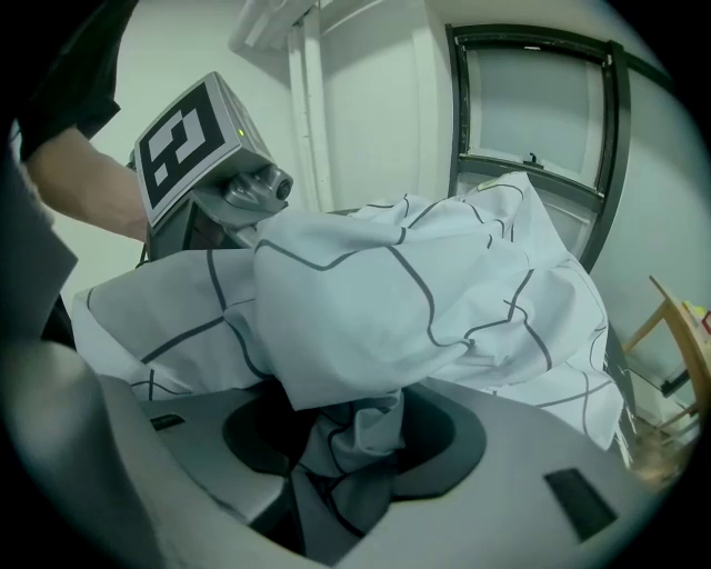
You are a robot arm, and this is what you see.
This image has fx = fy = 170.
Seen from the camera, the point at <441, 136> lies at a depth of 59.9 centimetres.
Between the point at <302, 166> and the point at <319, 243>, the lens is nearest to the point at <319, 243>.
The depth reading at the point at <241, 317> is 7.2 centimetres.
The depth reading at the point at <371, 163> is 86.2 centimetres.
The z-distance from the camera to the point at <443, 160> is 70.3 centimetres.
